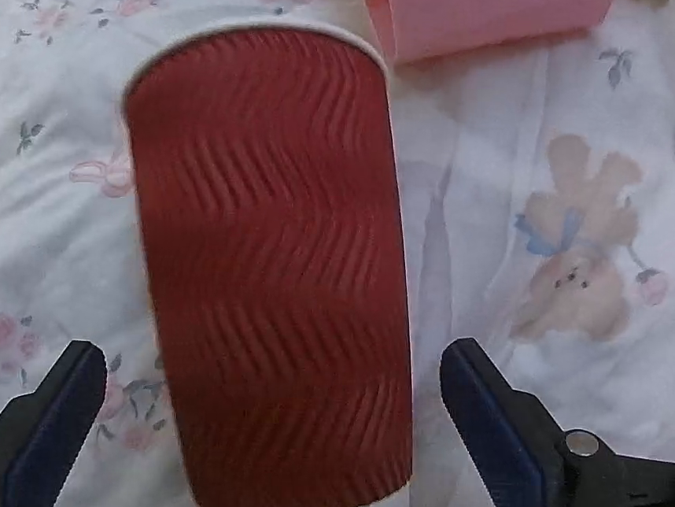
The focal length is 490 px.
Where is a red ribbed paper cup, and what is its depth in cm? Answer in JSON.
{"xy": [259, 134], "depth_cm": 11.3}
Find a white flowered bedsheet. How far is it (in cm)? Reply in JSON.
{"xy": [669, 216], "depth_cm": 13.1}
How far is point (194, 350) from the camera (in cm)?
11.2
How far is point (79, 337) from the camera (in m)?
0.190
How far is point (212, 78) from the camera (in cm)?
11.5
